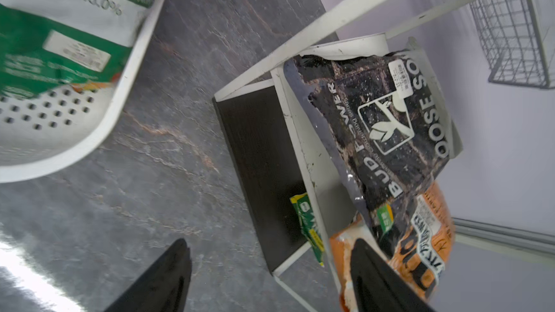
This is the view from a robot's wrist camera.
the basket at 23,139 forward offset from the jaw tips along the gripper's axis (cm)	13.2
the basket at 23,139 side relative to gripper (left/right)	left
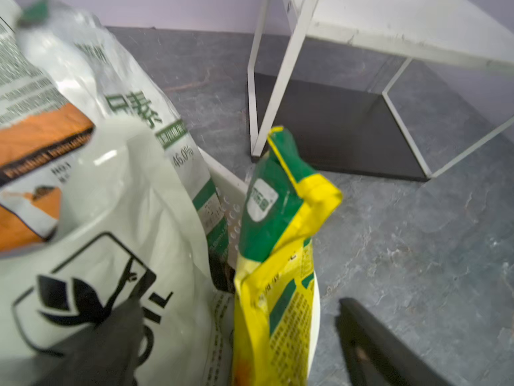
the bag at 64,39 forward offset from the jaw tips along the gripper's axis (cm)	5.1
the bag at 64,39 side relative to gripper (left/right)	left
